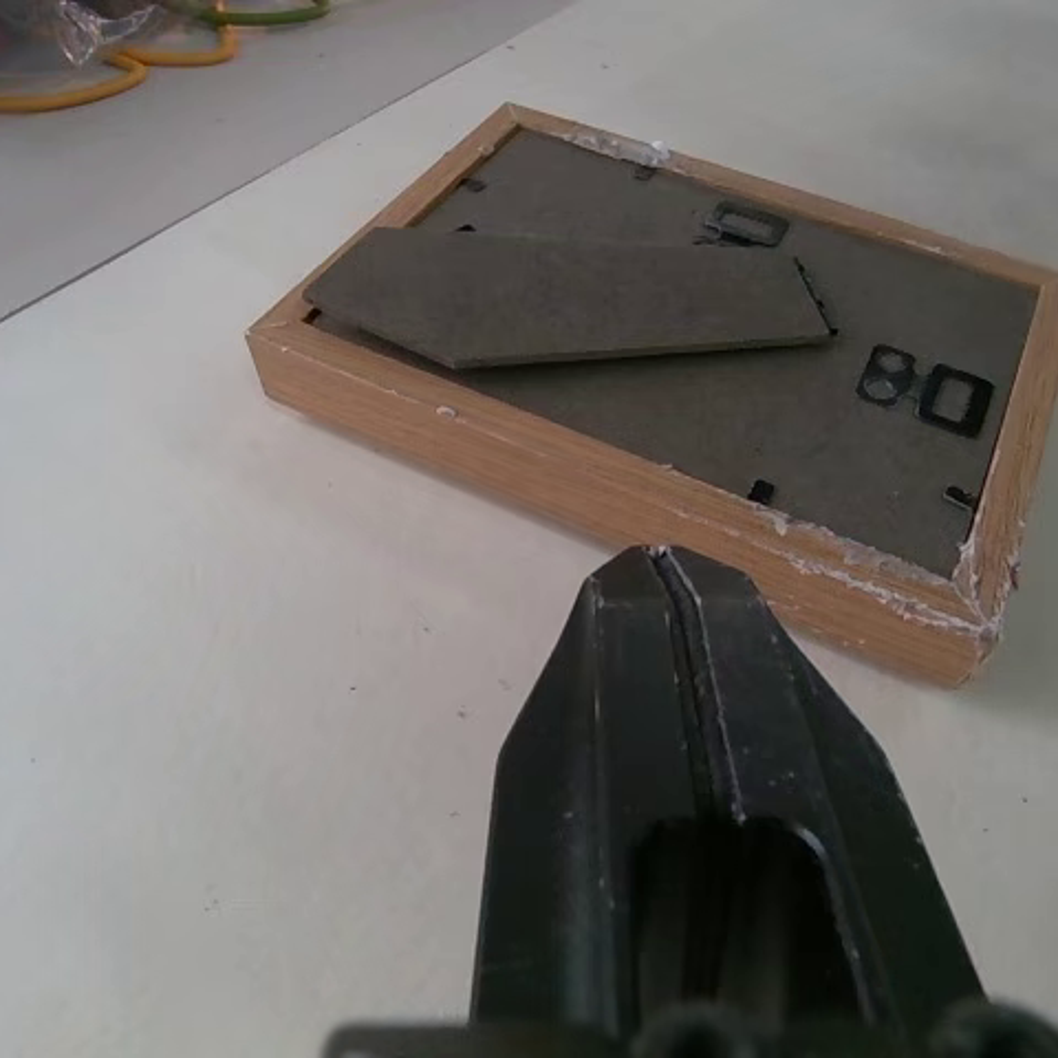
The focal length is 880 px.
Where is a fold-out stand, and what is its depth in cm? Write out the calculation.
Position in the image: (563, 298)
Edge pixels: (305, 294), (818, 314)
Span in pixels = √((818 - 305)² + (314 - 294)²) = 513 px
True span ≈ 11.3 cm
Distance from the camera = focal length × true span / span in pixels = 880 × 11.3 / 513 = 19.4 cm
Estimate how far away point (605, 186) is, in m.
0.228
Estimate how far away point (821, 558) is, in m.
0.158
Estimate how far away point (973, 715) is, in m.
0.165
